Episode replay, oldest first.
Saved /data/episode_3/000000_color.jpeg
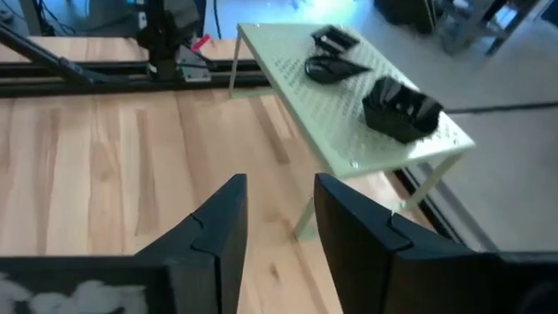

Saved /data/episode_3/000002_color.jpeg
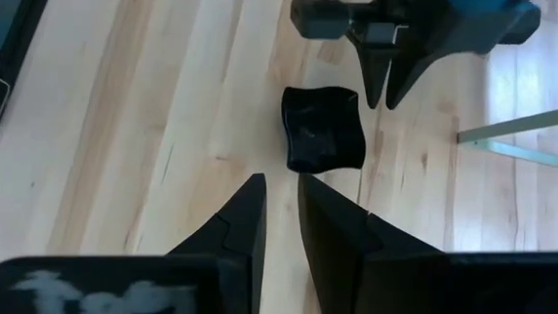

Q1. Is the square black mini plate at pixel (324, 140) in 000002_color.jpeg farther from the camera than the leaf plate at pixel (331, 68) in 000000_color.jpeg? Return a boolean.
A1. false

